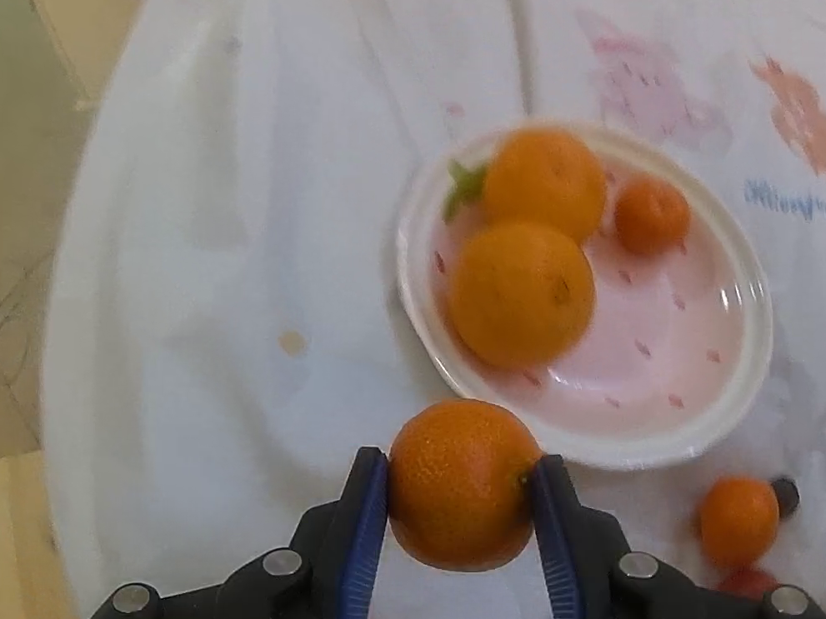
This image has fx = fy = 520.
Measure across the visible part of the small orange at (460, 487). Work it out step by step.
Actual size ~ 4.2 cm
Edge pixels: (451, 569), (471, 400)
Size in pixels = sqrt((471 - 451)**2 + (569 - 400)**2) = 170 px
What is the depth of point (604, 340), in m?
0.249
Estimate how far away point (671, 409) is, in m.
0.230
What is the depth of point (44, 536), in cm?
43.5
